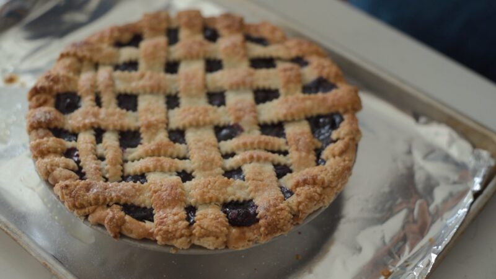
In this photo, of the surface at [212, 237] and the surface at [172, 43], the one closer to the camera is the surface at [212, 237].
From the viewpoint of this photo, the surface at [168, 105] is 690 millimetres away.
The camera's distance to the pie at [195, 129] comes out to 670 millimetres.
